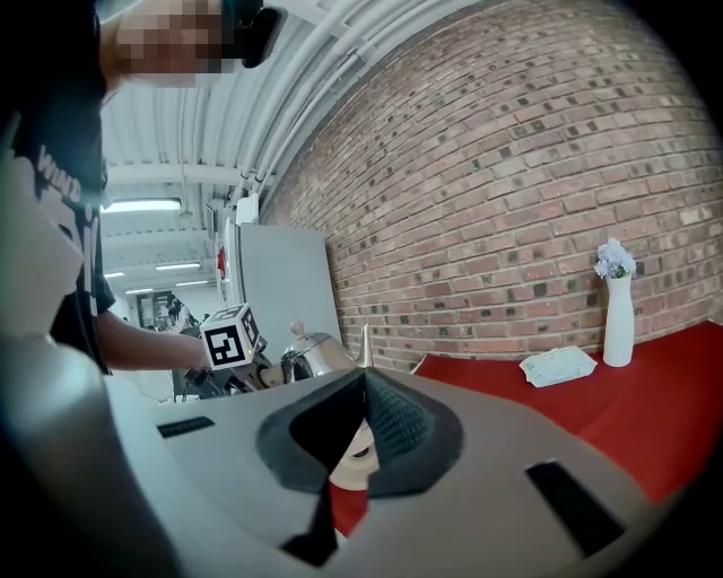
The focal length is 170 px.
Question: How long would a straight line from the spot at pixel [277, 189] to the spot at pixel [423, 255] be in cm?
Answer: Straight line: 200.2 cm.

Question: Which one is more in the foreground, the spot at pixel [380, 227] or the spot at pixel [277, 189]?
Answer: The spot at pixel [380, 227] is nearer.

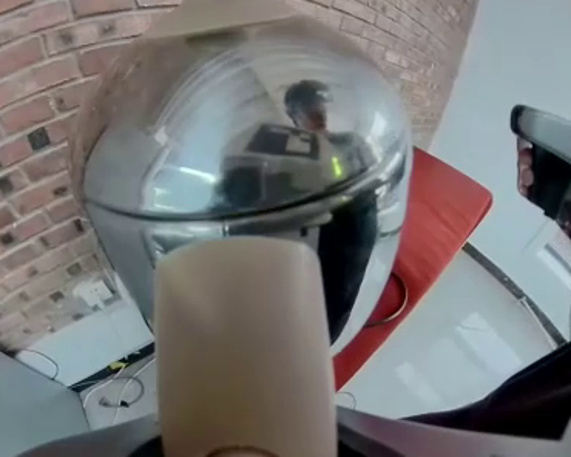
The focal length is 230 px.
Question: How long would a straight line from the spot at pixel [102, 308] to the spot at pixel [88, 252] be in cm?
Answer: Straight line: 23.7 cm.

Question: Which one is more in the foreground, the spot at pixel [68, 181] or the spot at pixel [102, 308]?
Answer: The spot at pixel [68, 181] is nearer.

